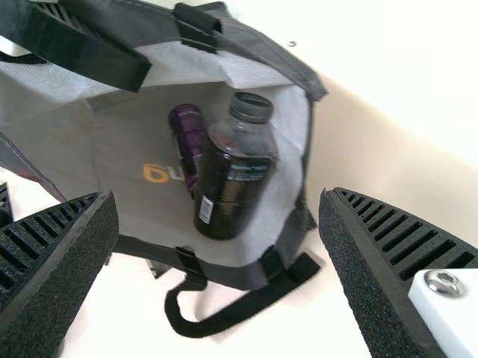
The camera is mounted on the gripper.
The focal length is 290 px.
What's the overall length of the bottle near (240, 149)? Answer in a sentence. Measured end to end, the bottle near (240, 149) is approximately 16.9 centimeters.
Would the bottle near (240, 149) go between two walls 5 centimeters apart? no
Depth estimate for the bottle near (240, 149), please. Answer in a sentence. Looking through the camera, the bottle near (240, 149) is about 28.7 centimeters away.
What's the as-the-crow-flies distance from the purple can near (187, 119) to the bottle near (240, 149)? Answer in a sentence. Taking depth into account, the purple can near (187, 119) and the bottle near (240, 149) are 17.7 centimeters apart.
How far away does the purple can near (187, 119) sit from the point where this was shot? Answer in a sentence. The purple can near (187, 119) is at a depth of 43.5 centimeters.
